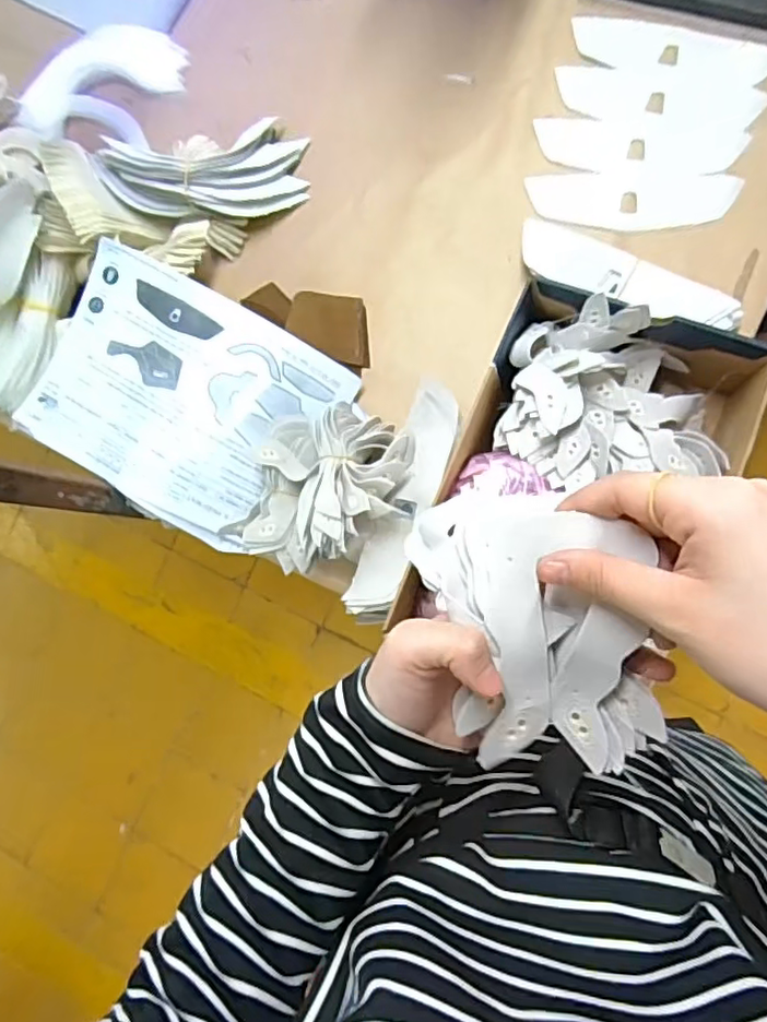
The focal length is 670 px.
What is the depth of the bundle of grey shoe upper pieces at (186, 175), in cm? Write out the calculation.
Opposite edges: (98, 171), (310, 142)
Physical size ~ 22.3 cm
Size in pixels = sqrt((310 - 98)**2 + (171 - 142)**2) = 214 px
Depth = focal length * physical size / size in pixels = 670 * 22.3 / 214 = 69.8 cm
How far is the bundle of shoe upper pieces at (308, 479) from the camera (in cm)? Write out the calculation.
Opposite edges: (366, 414), (286, 573)
Physical size ~ 16.7 cm
Size in pixels = sqrt((366 - 286)**2 + (573 - 414)**2) = 178 px
Depth = focal length * physical size / size in pixels = 670 * 16.7 / 178 = 62.9 cm
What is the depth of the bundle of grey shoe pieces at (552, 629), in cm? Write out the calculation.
Opposite edges: (489, 495), (489, 768)
Physical size ~ 12.8 cm
Size in pixels = 768 - 495 = 273 px
Depth = focal length * physical size / size in pixels = 670 * 12.8 / 273 = 31.4 cm
